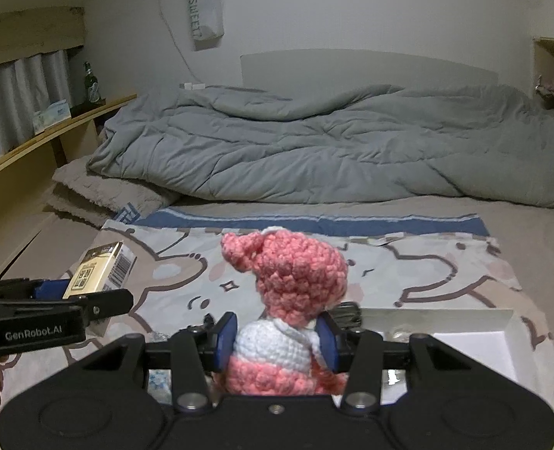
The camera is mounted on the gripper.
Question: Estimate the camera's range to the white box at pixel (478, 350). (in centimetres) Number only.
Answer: 31.7

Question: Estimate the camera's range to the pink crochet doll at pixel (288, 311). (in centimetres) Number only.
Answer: 12.4

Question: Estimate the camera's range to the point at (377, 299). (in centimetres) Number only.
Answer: 44.2

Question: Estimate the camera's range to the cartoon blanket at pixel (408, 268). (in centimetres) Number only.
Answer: 48.8

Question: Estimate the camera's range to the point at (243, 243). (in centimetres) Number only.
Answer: 13.0

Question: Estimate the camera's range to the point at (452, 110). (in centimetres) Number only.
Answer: 83.7

